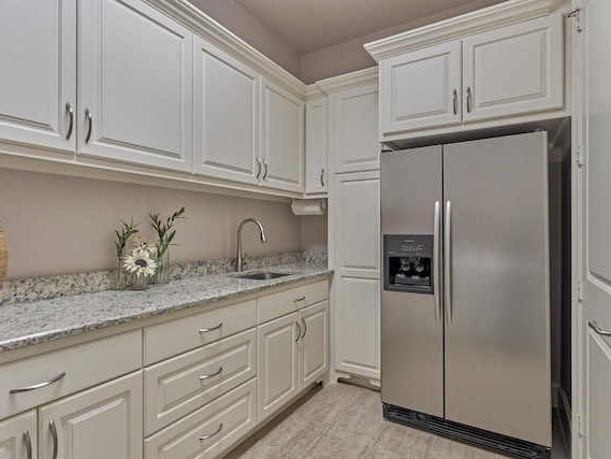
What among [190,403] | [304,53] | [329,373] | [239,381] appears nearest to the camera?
[190,403]

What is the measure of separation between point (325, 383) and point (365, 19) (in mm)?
2917

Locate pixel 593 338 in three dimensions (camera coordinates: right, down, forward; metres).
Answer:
(1.12, 0.42, 1.33)

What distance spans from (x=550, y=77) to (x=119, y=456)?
2.55 meters

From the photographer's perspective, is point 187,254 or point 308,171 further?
point 308,171

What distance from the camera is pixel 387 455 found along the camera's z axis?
1.83 metres

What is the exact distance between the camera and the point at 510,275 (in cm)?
180

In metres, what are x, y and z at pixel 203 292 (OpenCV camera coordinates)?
(-0.49, 0.31, 1.65)

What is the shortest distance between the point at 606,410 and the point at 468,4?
2743 millimetres

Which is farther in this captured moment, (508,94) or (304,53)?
(304,53)

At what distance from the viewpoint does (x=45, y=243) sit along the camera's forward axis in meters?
1.51

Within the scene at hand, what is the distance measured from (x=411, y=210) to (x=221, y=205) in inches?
51.1

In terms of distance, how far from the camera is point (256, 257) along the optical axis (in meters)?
2.72

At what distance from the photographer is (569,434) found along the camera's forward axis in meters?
1.91

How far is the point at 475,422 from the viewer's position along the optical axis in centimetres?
189

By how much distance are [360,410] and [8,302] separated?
203 cm

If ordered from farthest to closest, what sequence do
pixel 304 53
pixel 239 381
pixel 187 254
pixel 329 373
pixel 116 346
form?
pixel 304 53 → pixel 329 373 → pixel 187 254 → pixel 239 381 → pixel 116 346

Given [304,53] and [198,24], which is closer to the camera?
[198,24]

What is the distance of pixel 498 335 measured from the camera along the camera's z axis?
1.83m

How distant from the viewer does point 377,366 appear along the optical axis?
96.8 inches

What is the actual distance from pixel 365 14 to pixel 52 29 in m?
2.26

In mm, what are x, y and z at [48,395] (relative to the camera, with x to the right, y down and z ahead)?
(-772, 498, 1030)

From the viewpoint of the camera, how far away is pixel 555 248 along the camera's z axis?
2.36 meters
